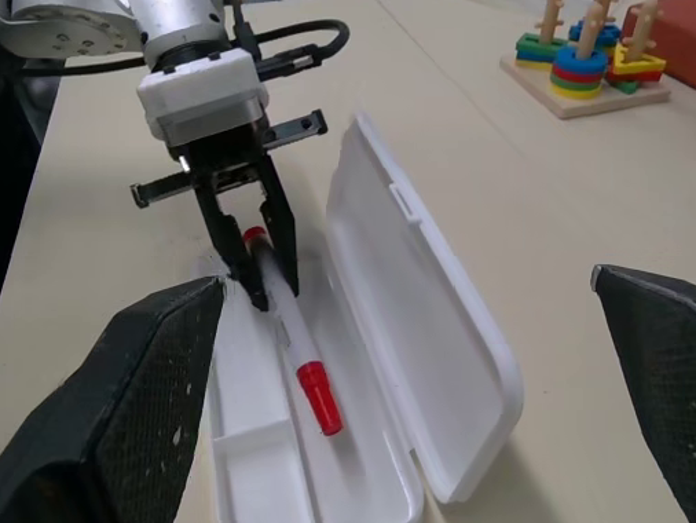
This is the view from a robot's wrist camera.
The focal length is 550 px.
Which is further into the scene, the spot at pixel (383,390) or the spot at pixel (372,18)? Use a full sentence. As for the spot at pixel (383,390) and the spot at pixel (372,18), the farther away is the spot at pixel (372,18).
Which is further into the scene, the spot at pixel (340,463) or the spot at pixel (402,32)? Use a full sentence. As for the spot at pixel (340,463) and the spot at pixel (402,32), the farther away is the spot at pixel (402,32).
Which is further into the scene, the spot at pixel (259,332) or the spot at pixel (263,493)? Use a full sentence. As for the spot at pixel (259,332) and the spot at pixel (263,493), the farther away is the spot at pixel (259,332).
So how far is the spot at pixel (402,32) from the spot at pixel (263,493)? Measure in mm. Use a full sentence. The real-world distance between the spot at pixel (402,32) and the spot at pixel (263,493) is approximately 573 millimetres.
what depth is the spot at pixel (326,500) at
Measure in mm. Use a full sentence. Relative to the camera, the spot at pixel (326,500) sits at a depth of 265 millimetres.
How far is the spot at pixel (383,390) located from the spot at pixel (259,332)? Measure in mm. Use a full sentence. Going straight from the spot at pixel (383,390) to the spot at pixel (259,332) covers 86 millimetres.
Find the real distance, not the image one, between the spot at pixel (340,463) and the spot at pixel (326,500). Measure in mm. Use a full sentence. A string stretched from the spot at pixel (340,463) to the spot at pixel (326,500) would measure 19 millimetres.
